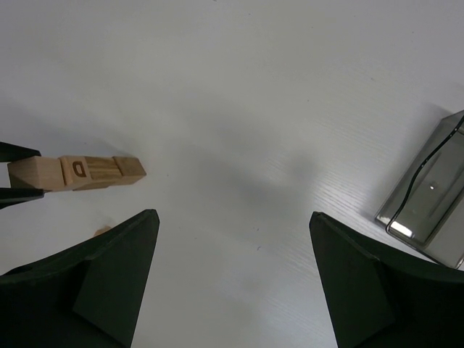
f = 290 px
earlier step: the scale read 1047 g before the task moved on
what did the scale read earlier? it read 1047 g.
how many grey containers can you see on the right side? there's one.
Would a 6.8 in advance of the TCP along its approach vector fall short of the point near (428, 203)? No.
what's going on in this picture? a pale tabletop seen from above, with tan wooden-looking blocks by a dark gripper on the left, a grey container on the right, and two black gripper fingers at the bottom.
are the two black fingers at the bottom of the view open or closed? open, spread apart
